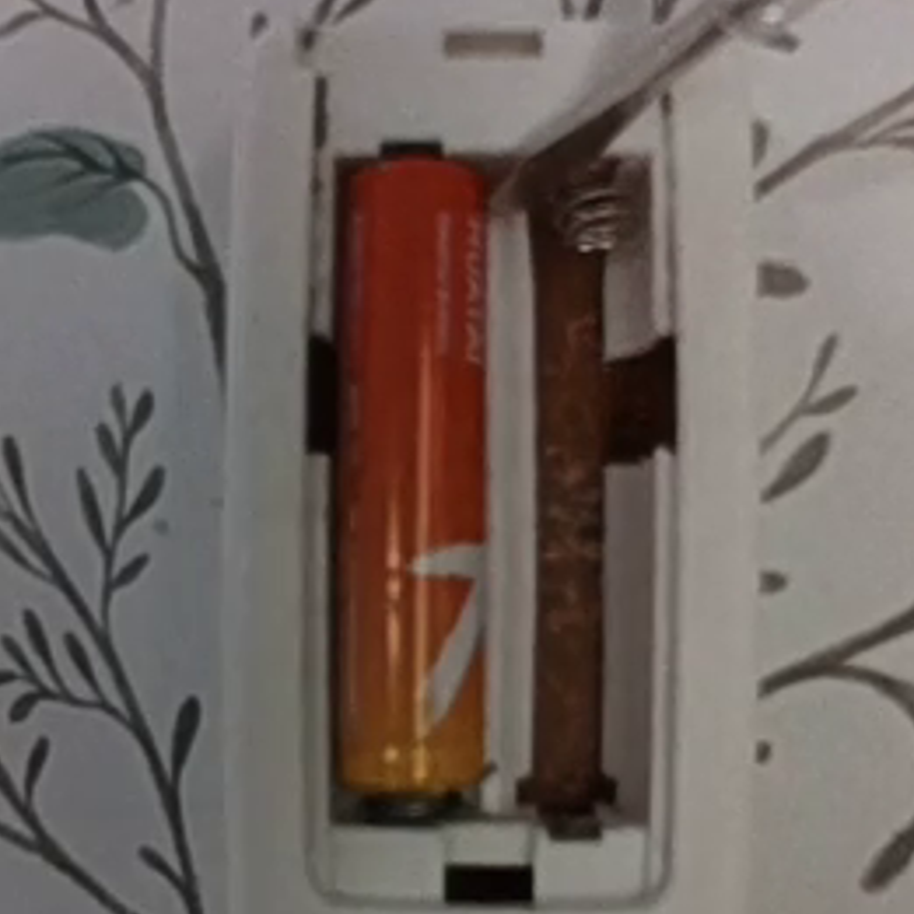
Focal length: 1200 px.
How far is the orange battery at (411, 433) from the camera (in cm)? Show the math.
Physical size: about 4.4 cm
Opposite edges: (411, 155), (411, 817)
Size in pixels = 817 - 155 = 662 px
Distance = focal length * physical size / size in pixels = 1200 * 4.4 / 662 = 8.0 cm
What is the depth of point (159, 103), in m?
0.101
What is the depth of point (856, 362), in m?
0.091
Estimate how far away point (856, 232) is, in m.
0.090
